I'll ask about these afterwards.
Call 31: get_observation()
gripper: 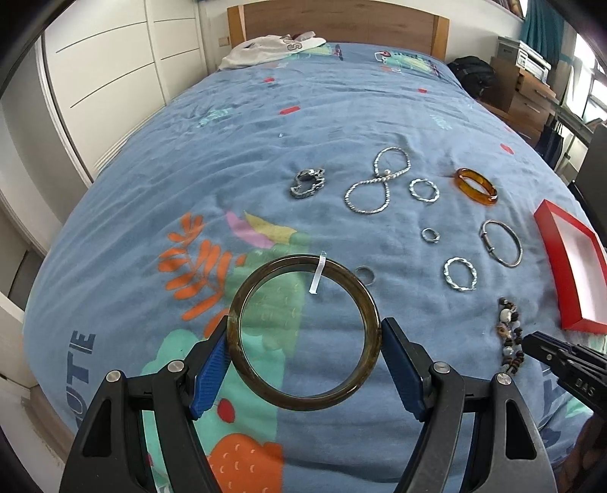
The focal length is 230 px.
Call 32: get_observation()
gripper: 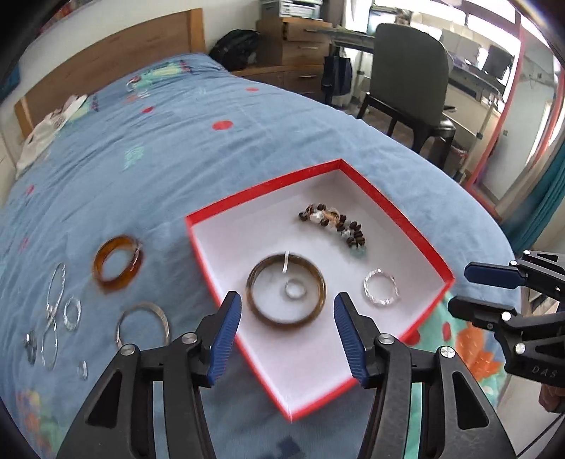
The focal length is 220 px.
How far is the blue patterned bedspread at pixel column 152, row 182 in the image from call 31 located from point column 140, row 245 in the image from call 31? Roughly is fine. approximately 13 cm
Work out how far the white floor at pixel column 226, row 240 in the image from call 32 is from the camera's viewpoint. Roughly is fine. approximately 23 cm
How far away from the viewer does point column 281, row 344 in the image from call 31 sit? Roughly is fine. approximately 17 cm
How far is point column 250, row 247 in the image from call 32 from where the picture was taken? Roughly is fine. approximately 23 cm
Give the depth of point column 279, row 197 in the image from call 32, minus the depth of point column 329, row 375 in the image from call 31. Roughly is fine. 10 cm
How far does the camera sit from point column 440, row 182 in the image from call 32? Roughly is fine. approximately 31 cm
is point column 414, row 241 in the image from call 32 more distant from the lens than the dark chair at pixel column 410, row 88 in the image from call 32 nope
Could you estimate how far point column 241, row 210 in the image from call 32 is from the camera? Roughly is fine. approximately 24 cm
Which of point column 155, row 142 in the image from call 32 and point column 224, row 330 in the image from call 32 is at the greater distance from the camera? point column 155, row 142 in the image from call 32
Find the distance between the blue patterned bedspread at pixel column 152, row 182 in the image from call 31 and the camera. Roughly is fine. approximately 30 cm
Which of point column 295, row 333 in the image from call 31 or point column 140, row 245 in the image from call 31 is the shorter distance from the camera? point column 295, row 333 in the image from call 31
